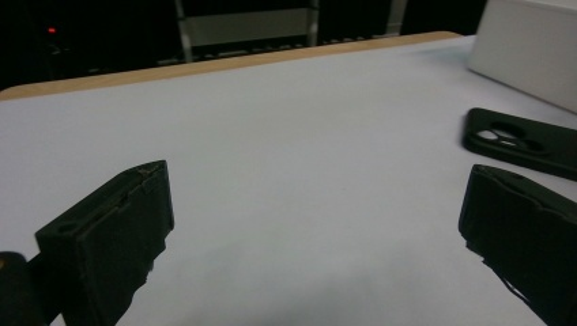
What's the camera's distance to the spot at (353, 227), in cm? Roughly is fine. 19 cm
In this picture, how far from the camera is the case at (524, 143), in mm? 258 mm
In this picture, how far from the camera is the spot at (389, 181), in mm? 229 mm
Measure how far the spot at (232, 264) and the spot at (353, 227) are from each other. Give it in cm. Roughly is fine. 8 cm
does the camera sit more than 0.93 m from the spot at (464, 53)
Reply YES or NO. NO
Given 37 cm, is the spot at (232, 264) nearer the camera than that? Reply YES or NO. YES
